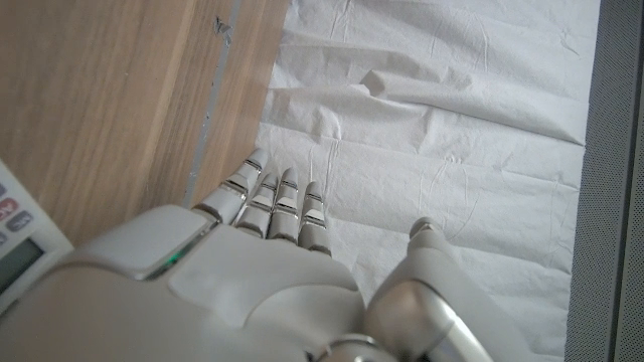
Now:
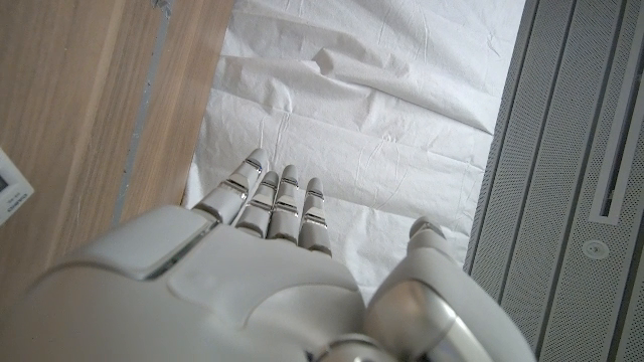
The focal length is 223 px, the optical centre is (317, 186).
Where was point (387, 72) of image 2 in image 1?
[446, 87]
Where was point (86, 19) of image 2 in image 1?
[150, 40]
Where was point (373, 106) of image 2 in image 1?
[431, 124]
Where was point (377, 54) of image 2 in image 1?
[433, 69]
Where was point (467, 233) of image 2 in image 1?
[567, 270]
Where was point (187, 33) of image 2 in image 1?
[243, 64]
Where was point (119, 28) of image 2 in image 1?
[183, 53]
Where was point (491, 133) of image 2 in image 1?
[581, 144]
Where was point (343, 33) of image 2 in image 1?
[392, 52]
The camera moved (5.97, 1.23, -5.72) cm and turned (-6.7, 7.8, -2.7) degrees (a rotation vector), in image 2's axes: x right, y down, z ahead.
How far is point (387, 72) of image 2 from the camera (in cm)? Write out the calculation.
In image 1: (446, 87)
Lens distortion: small, but non-square pixels can throw off triangulation
Depth by eye ~ 61.5 cm
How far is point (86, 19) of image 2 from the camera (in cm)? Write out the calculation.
In image 1: (150, 40)
Lens distortion: small, but non-square pixels can throw off triangulation
Depth by eye ~ 17.5 cm
